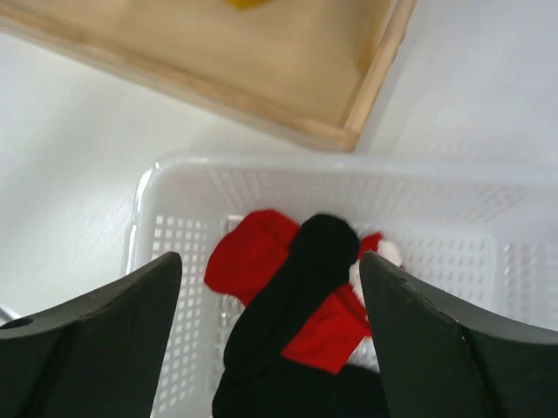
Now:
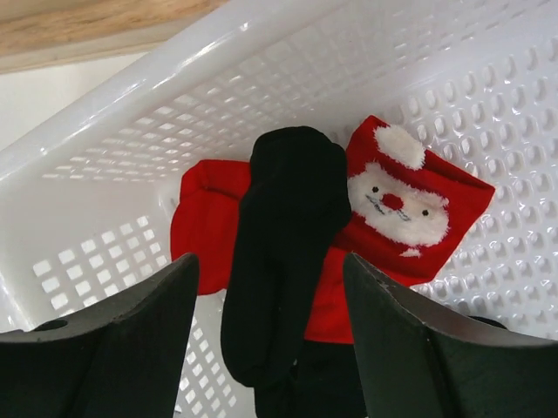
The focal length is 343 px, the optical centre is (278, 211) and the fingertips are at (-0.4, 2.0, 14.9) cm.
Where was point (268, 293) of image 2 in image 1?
[281, 307]
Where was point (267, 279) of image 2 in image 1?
[285, 297]
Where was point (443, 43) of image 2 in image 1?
[426, 216]
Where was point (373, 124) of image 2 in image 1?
[379, 236]
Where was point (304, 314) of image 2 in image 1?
[294, 332]
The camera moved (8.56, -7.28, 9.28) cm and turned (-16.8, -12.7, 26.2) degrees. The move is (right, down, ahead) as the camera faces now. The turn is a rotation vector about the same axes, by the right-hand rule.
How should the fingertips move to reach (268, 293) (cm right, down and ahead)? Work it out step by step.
Match in image 1: (281, 307)
Lens distortion: small
Without the rotation = (281, 307) rotated by (16.8, 12.7, -26.2) degrees = (375, 180)
Parallax in y = 180 - 293 = -113 px
Pixels from centre = 180 - 211 = -31 px
Depth = (focal length · move down - pixels from centre · move ahead) / parallax = (343 · (-7.28) - (-31) · 9.28) / (-113) = (-2497.04 - (-287.68)) / (-113) = -2209.36 / (-113) = 19.6 cm
Right of the camera = (x - centre x) · depth / focal length = (268 - 278) · 19.6 / 343 = -0.6 cm
Down from the camera = (y - centre y) · depth / focal length = (293 - 211) · 19.6 / 343 = 4.7 cm
Offset = (right, down, depth) - fingertips = (-0.6, 4.7, 19.6) - (-0.4, 2.0, 14.9) = (-0.2, 2.7, 4.7) cm
If I closed now, would that point be between the fingertips? no
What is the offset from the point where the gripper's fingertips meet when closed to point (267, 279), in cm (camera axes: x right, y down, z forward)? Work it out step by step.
Match in image 1: (285, 297)
Lens distortion: small
Without the rotation = (285, 297) rotated by (16.8, 12.7, -26.2) degrees = (375, 169)
Parallax in y = 169 - 279 = -110 px
Pixels from centre = 169 - 211 = -42 px
Depth = (focal length · move down - pixels from centre · move ahead) / parallax = (343 · (-7.28) - (-42) · 9.28) / (-110) = (-2497.04 - (-389.76)) / (-110) = -2107.28 / (-110) = 19.2 cm
Right of the camera = (x - centre x) · depth / focal length = (267 - 278) · 19.2 / 343 = -0.6 cm
Down from the camera = (y - centre y) · depth / focal length = (279 - 211) · 19.2 / 343 = 3.8 cm
Offset = (right, down, depth) - fingertips = (-0.6, 3.8, 19.2) - (-0.4, 2.0, 14.9) = (-0.2, 1.8, 4.3) cm
If I closed now, would that point be between the fingertips? no
